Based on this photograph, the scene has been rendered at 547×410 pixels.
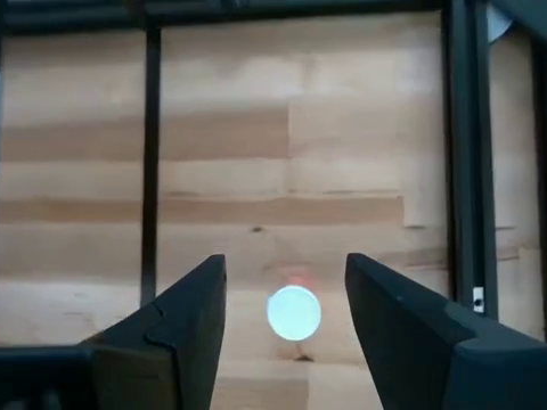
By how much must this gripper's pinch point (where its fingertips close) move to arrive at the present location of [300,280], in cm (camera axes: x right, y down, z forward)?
(1.2, 3.2, 13.7)

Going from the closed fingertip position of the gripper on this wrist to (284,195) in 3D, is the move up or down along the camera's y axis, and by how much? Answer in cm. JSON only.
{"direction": "up", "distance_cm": 2.5}

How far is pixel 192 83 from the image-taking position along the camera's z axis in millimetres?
262

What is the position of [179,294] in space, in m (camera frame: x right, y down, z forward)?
(-0.020, 0.019, 0.077)

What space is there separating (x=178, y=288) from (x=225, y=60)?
0.219 meters

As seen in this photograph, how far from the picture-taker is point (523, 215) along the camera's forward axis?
0.236m

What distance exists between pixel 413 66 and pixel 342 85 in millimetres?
48

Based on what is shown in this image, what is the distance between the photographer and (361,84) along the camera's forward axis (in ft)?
0.830

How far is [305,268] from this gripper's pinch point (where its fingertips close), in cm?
14.0

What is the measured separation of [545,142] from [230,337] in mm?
235

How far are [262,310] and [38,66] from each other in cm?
24.9

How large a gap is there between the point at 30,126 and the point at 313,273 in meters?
0.237

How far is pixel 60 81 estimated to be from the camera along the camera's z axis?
0.271m

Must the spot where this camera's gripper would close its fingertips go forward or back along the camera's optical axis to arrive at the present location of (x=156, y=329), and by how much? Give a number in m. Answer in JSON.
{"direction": "back", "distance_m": 0.047}

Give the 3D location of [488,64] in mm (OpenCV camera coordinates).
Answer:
(130, -85, 228)

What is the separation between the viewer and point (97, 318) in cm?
25.6

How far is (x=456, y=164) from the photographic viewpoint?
22.9cm

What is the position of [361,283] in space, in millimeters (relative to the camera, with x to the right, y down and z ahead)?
(22, 20, 94)

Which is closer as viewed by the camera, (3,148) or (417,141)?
(417,141)

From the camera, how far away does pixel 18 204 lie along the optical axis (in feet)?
0.875

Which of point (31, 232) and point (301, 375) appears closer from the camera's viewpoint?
point (301, 375)

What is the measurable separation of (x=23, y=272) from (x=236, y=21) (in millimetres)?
241

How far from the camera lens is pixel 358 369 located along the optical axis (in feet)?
0.787

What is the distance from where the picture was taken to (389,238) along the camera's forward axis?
0.245 meters
